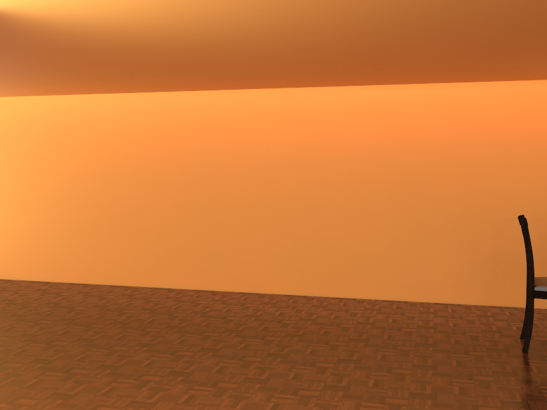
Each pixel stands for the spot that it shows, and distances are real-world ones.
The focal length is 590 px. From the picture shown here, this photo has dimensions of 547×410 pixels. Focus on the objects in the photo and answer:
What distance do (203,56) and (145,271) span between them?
8.88 feet

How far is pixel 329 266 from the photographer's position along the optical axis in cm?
499

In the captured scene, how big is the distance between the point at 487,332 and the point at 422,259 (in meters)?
0.99

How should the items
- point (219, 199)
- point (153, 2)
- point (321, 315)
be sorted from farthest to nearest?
1. point (219, 199)
2. point (321, 315)
3. point (153, 2)

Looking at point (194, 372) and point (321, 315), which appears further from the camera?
point (321, 315)

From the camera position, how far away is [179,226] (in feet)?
17.5

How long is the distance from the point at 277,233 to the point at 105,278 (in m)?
1.73

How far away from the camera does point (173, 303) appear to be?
4.80 meters

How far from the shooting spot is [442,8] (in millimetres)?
2258

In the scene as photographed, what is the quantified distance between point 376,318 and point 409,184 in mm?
1163

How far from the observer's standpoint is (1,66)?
365 cm

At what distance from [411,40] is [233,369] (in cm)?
195

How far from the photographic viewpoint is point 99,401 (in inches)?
110

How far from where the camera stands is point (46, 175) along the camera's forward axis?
18.6ft

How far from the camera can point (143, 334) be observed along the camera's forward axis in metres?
3.91

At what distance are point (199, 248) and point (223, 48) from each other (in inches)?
101

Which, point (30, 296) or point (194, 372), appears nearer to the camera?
point (194, 372)

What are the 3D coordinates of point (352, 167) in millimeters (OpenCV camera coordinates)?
(659, -315, 4884)

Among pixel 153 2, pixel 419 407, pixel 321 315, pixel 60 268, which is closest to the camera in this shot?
pixel 153 2

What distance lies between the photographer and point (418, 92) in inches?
185

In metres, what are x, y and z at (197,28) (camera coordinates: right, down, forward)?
(-0.34, -0.79, 2.64)

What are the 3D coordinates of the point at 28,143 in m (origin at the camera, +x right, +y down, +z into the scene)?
(-2.34, -0.59, 5.70)

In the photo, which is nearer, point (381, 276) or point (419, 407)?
point (419, 407)
